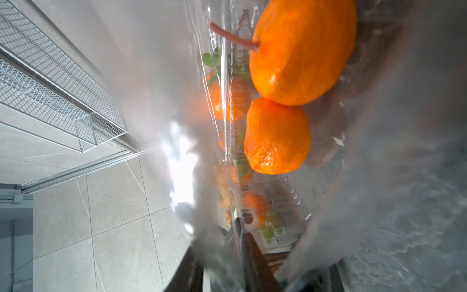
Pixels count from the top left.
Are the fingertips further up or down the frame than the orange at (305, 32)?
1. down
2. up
1
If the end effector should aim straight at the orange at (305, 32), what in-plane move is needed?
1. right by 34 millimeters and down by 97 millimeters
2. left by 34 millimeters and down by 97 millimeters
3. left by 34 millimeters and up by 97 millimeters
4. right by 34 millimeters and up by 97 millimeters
4
